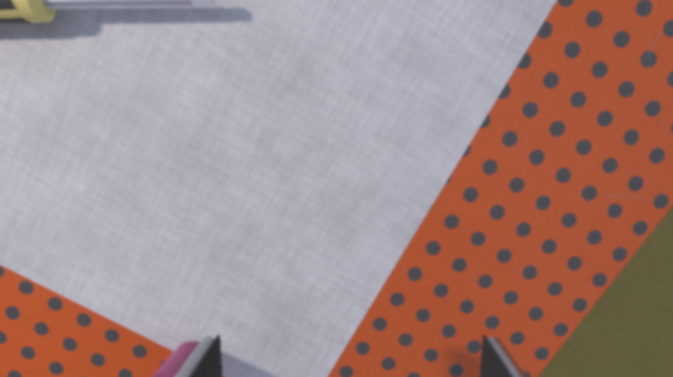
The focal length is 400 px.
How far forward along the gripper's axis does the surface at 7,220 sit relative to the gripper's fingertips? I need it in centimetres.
Around 7.8 centimetres.

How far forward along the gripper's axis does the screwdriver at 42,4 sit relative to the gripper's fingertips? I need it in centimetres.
Around 6.6 centimetres.

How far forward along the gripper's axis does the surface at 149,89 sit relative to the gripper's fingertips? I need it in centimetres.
Around 7.8 centimetres.

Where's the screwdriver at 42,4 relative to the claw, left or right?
Left.

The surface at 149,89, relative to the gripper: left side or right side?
Left.

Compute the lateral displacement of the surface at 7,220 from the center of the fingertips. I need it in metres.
Left by 0.189 metres.

